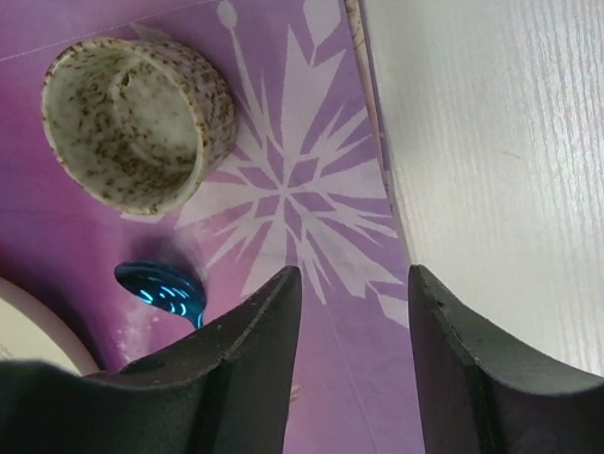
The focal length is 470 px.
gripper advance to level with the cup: 93 mm
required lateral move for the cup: left
